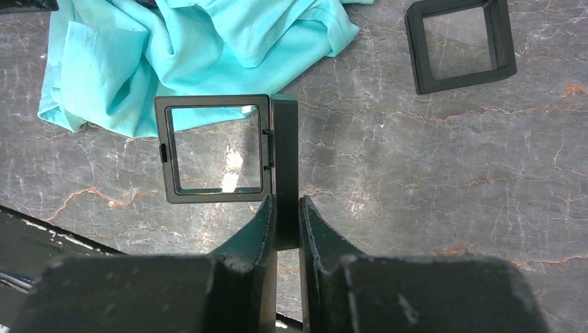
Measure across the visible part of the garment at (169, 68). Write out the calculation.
Real span ≈ 24.3 cm
Opposite edges: (46, 68), (306, 68)
Span in the image = 306 - 46 = 260 px
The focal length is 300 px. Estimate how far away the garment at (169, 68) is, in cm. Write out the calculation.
Depth = focal length * real span / span in the image = 300 * 24.3 / 260 = 28.0 cm
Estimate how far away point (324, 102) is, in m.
0.264
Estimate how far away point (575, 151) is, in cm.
24.1
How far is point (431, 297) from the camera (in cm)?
3.1
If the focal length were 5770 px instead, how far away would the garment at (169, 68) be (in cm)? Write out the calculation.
Depth = focal length * real span / span in the image = 5770 * 24.3 / 260 = 539.3 cm
